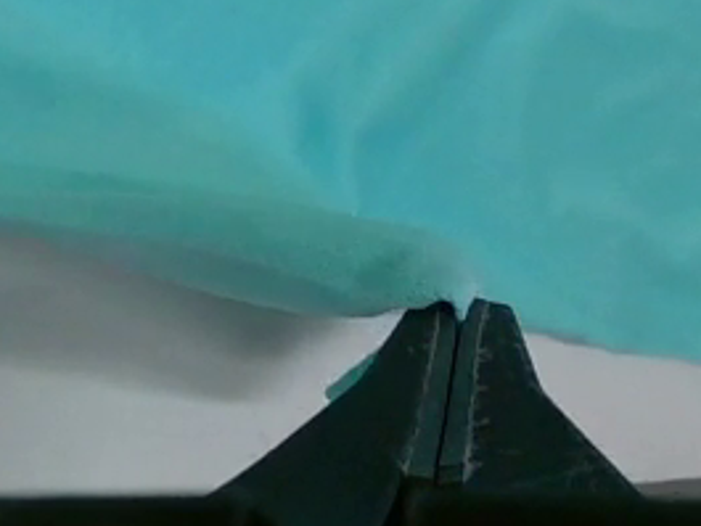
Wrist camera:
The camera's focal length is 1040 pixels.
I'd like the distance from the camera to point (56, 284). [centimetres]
I'd estimate 26.6 cm.
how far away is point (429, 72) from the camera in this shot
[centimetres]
30.1 cm or so.
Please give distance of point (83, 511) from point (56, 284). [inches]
Somewhere around 9.4 in.
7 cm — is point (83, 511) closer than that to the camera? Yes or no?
Yes.
